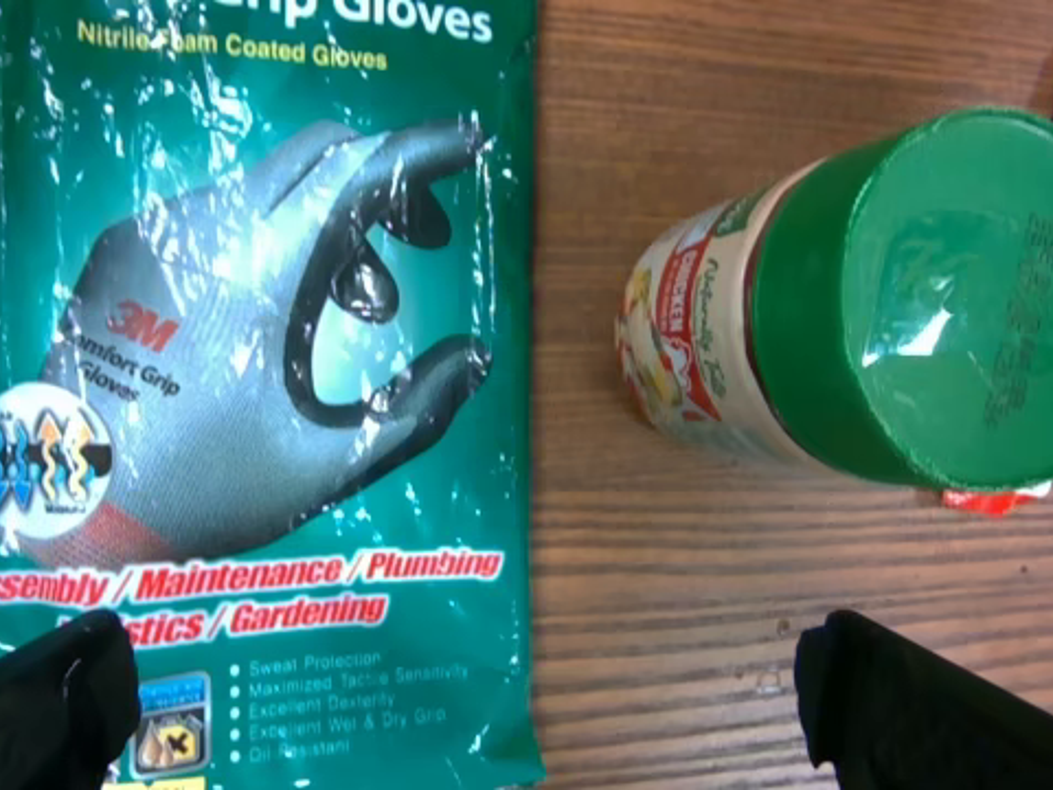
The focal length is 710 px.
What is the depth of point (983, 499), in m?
0.224
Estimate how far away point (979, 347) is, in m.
0.120
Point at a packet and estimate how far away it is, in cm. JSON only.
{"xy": [229, 172], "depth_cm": 15.5}
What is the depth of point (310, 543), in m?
0.159
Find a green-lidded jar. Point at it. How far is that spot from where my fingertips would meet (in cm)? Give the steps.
Where the fingertips would meet: at (470, 649), depth ≈ 9.5 cm
Green-lidded jar: at (882, 317), depth ≈ 11.5 cm
Ahead = object depth - fingertip depth = 11.5 - 9.5 = 2.0 cm
Right of the fingertips ≈ 6.7 cm
Down from the fingertips ≈ -4.7 cm
Straight-line distance = √(ahead² + right² + down²) = √(2.0² + 6.7² + (-4.7)²) = 8.4 cm
